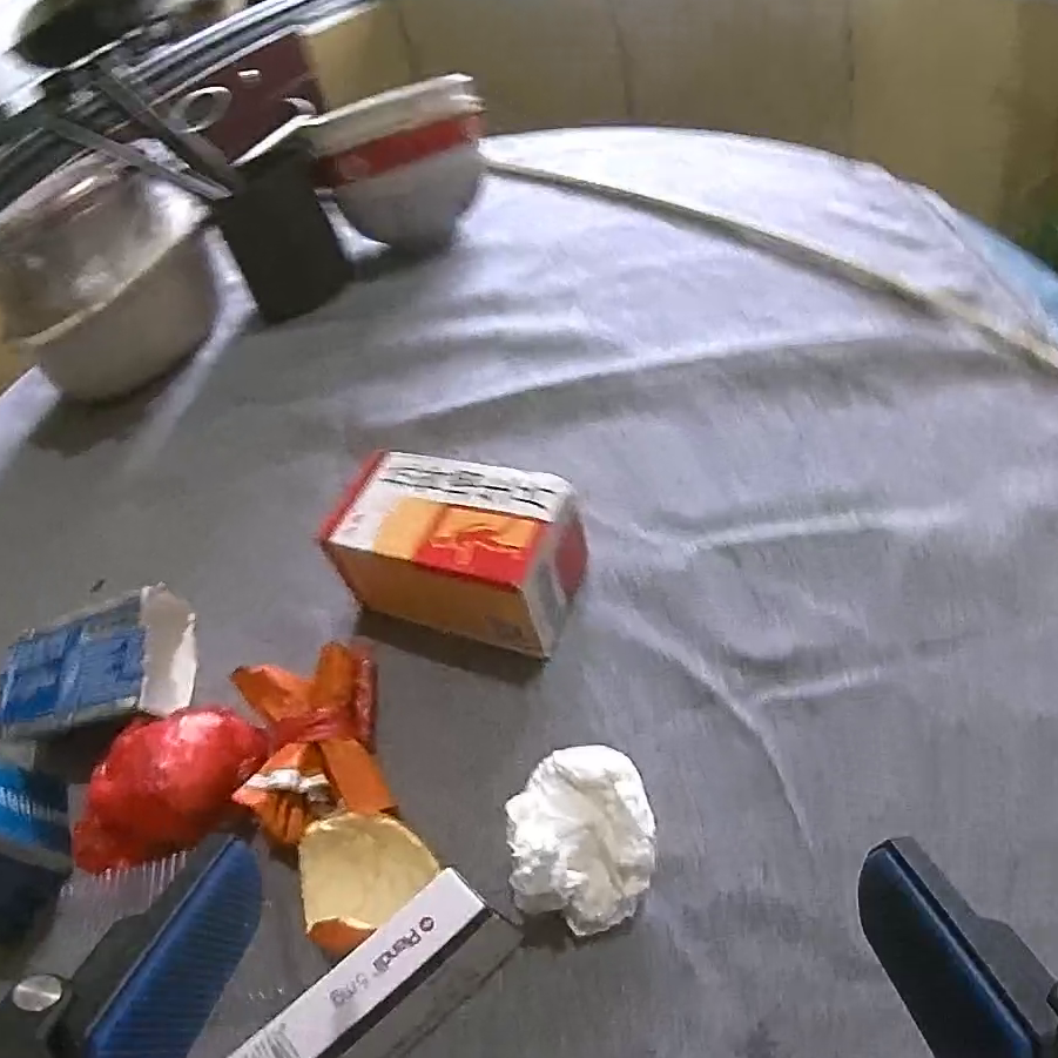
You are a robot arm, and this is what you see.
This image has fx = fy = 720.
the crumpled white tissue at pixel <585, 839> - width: 4.1 cm
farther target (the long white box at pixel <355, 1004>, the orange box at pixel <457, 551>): The orange box
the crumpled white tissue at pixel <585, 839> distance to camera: 19.5 cm
